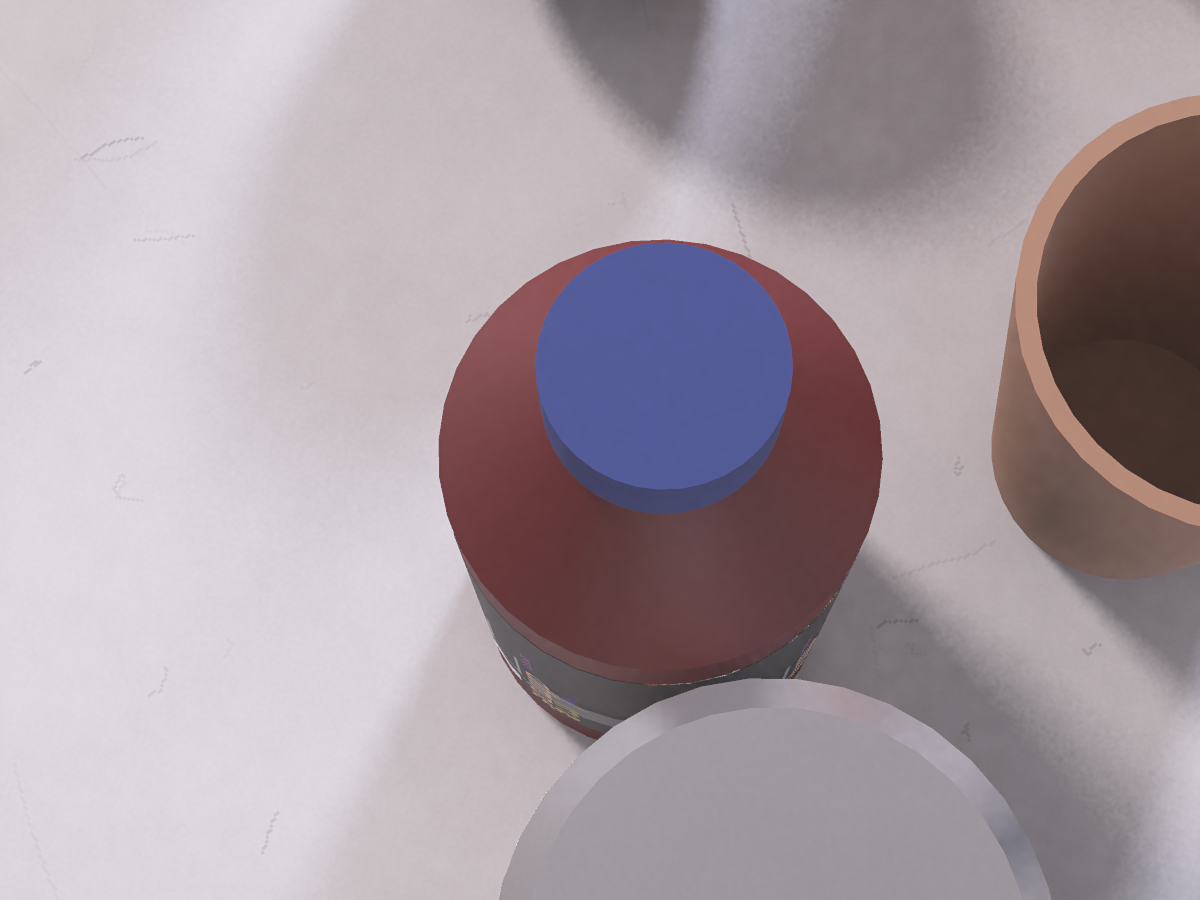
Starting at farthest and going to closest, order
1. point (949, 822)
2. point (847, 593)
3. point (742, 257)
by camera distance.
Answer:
1. point (847, 593)
2. point (742, 257)
3. point (949, 822)

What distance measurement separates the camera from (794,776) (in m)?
0.257

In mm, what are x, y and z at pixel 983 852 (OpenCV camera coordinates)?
(44, 46, 254)

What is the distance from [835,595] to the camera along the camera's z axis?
30.6cm

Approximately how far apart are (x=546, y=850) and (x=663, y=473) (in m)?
0.046

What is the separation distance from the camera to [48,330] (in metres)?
0.399

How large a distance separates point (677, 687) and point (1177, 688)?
0.117 meters

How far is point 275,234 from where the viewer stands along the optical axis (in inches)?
15.87

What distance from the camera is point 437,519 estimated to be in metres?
0.390

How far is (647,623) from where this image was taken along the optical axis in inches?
11.15

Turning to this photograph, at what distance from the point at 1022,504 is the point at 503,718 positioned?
0.314ft

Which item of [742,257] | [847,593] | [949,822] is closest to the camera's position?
[949,822]

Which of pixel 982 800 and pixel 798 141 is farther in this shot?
pixel 798 141

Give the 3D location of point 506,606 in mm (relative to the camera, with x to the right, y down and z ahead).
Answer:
(-12, 21, 291)

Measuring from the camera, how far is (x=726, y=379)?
0.842 ft

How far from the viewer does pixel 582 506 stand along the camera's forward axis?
273 mm

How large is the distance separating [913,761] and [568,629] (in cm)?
5.3

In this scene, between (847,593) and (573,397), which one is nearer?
(573,397)

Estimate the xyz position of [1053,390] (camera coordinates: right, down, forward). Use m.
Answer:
(0.063, -0.008, 0.307)

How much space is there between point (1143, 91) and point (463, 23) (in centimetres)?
12.7

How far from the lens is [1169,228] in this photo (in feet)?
1.152

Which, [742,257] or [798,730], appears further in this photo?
[742,257]

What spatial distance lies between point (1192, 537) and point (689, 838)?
100mm
